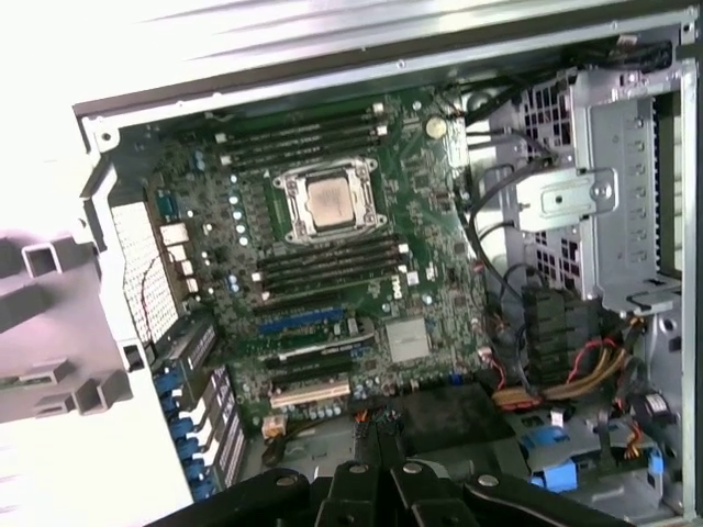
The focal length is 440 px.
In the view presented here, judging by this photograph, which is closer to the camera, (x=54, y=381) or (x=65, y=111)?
(x=65, y=111)

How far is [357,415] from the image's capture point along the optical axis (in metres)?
0.47

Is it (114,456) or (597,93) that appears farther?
(114,456)

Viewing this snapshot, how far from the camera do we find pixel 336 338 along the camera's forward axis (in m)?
0.44

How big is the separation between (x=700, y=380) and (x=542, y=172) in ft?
0.68

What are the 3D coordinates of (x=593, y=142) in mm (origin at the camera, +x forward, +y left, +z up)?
(357, -202, 106)

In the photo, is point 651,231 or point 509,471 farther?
point 651,231

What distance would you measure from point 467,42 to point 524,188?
0.14m

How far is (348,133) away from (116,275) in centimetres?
24.1

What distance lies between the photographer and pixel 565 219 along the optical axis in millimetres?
370

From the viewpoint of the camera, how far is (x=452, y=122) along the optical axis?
425 millimetres

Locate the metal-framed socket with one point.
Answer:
(330, 166)

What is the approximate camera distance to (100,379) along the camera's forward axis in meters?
0.46

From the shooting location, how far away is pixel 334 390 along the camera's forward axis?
1.524 ft

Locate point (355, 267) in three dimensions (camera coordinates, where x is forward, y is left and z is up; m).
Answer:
(0.449, -0.005, 0.002)

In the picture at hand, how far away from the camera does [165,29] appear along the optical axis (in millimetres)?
261

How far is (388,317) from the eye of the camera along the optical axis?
46.6 centimetres

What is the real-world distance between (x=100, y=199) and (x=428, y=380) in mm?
363
